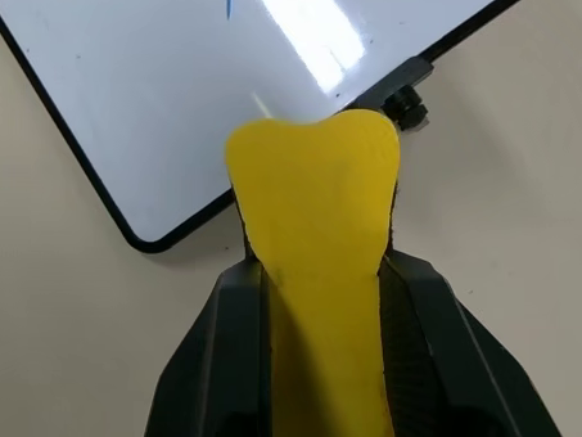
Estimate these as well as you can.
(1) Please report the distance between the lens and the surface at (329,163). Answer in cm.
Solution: The camera is 9.8 cm from the surface at (329,163).
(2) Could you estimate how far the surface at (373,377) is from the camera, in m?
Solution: Its depth is about 0.090 m.
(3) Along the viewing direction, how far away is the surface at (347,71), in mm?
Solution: 206 mm from the camera.
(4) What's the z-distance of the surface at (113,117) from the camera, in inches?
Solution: About 8.7 in from the camera.
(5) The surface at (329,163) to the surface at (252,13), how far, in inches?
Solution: It comes to 5.5 in.
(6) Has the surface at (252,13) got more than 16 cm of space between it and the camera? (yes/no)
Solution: Yes
